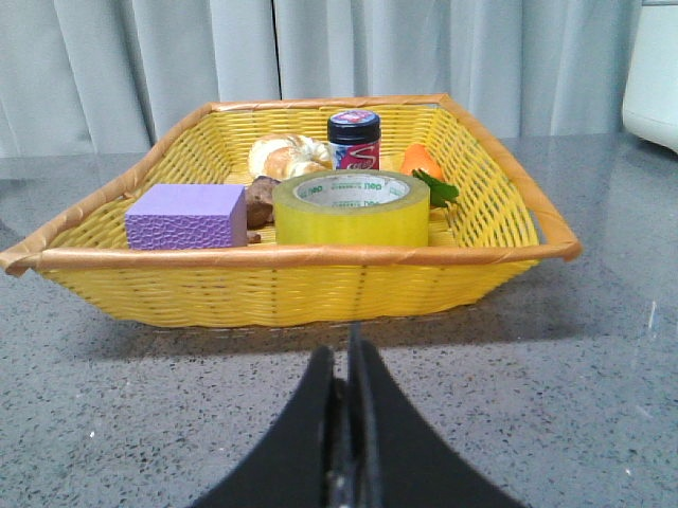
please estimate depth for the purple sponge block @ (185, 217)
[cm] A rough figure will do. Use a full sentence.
From the lens, the purple sponge block @ (185, 217) is about 30 cm away.
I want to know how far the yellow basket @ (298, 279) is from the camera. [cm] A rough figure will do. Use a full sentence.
Along the camera's viewing axis, the yellow basket @ (298, 279) is 27 cm out.
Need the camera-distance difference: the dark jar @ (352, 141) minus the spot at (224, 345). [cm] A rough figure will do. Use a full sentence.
The depth gap between the spot at (224, 345) and the farther dark jar @ (352, 141) is 15 cm.
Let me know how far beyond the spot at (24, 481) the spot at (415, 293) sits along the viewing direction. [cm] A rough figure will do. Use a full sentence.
Compared with the spot at (24, 481), the spot at (415, 293) is farther from the lens by 7 cm.
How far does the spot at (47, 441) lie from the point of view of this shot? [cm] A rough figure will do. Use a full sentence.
The spot at (47, 441) sits 23 cm from the camera.
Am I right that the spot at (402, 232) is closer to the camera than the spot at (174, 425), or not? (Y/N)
N
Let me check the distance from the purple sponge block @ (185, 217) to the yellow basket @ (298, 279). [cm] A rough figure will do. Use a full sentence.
Measured point to point, the purple sponge block @ (185, 217) and the yellow basket @ (298, 279) are 8 cm apart.
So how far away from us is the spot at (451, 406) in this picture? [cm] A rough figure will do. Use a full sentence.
Looking through the camera, the spot at (451, 406) is about 24 cm away.
